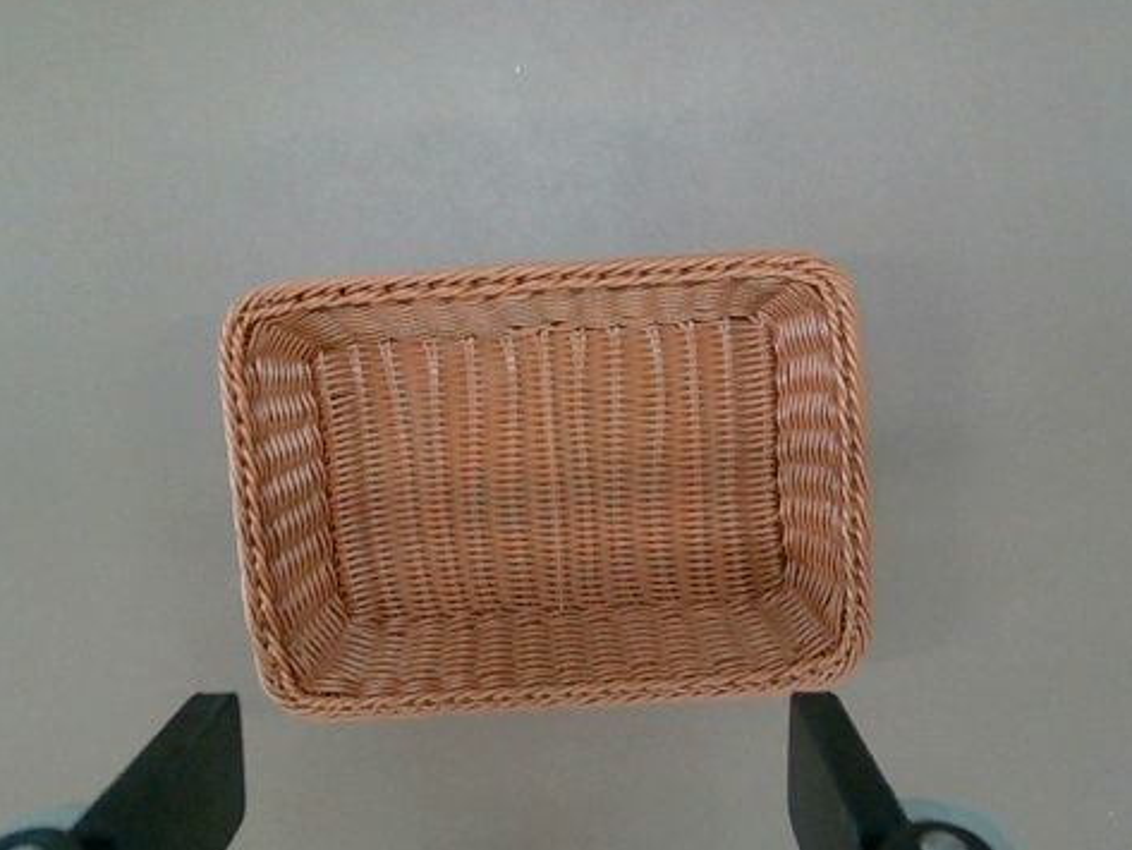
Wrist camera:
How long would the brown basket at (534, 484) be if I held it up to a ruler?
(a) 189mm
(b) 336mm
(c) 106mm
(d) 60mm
(b) 336mm
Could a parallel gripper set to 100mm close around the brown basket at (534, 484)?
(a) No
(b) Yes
(a) No
